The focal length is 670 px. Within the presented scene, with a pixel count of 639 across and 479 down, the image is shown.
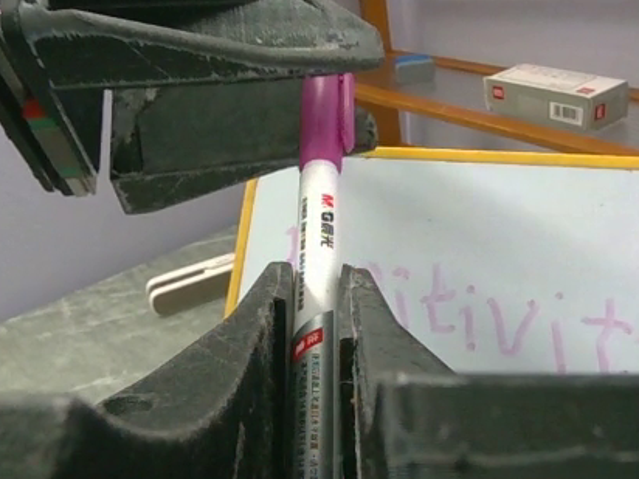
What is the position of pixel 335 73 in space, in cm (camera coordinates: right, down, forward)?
(0.4, -4.1, 16.6)

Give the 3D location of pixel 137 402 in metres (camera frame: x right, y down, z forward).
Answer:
(-0.021, 0.019, 0.081)

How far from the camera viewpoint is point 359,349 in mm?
99

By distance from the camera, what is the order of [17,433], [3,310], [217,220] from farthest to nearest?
[217,220] → [3,310] → [17,433]

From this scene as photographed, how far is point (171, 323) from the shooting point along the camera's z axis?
2.254 ft

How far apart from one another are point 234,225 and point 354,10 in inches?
12.61

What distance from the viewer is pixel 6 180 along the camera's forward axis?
0.71 metres

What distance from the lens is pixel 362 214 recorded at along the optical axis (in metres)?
0.34

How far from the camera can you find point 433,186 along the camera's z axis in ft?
1.08

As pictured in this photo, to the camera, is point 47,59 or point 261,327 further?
point 47,59

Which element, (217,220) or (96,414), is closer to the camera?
(96,414)

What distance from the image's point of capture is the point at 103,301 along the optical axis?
748 mm

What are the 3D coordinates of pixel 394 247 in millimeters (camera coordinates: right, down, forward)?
(38, 4, 334)

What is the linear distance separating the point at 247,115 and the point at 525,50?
62.5cm

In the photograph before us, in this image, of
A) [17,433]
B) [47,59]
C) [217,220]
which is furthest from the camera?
[217,220]

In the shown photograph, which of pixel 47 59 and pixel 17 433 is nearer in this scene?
pixel 17 433

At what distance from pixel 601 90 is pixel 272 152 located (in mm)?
435

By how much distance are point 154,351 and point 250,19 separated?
52.7cm

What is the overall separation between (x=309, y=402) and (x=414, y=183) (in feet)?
0.74

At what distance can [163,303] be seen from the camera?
2.288 feet

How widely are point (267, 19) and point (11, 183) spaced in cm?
62.9

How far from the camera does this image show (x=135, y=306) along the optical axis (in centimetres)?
72.7

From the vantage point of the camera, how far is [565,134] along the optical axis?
1.811 ft
